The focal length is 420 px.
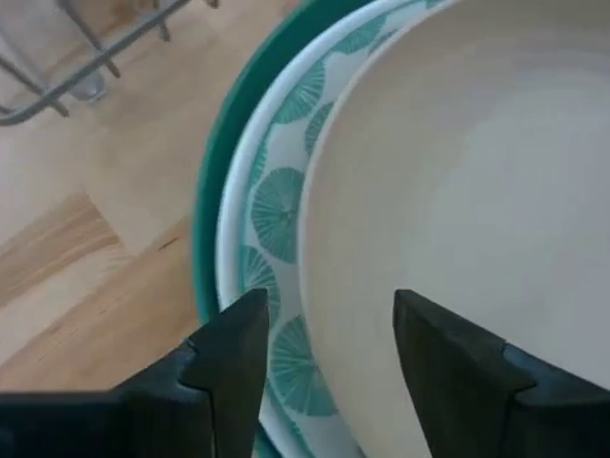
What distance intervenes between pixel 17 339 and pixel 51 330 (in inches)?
0.59

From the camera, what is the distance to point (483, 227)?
158 mm

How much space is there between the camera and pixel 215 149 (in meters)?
0.153

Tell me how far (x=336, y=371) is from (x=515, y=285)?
7.6 cm

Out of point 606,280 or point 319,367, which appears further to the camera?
point 606,280

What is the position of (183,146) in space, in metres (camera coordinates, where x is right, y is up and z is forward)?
(-0.056, 0.038, 0.192)

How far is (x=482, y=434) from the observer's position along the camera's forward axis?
6.6 cm

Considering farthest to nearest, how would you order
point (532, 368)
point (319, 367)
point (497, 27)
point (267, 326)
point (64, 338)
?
point (64, 338), point (497, 27), point (319, 367), point (267, 326), point (532, 368)

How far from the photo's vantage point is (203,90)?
0.198 metres

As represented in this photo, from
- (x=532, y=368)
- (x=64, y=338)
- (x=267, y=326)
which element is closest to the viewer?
(x=532, y=368)

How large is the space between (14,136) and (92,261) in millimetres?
72

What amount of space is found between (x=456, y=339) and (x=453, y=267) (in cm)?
8.4

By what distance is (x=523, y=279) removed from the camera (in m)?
0.156

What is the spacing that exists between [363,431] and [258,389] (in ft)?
0.191

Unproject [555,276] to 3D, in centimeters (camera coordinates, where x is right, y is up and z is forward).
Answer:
(9.4, -1.8, 15.7)

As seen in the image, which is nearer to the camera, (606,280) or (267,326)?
(267,326)

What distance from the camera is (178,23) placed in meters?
0.204

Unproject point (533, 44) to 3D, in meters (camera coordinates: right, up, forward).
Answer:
(0.084, 0.068, 0.155)

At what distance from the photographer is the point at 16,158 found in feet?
0.616

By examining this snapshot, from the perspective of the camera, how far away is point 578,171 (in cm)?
16.1

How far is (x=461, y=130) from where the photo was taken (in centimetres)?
15.9

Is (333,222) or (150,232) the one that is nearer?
(333,222)

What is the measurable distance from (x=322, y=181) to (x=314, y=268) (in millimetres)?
29
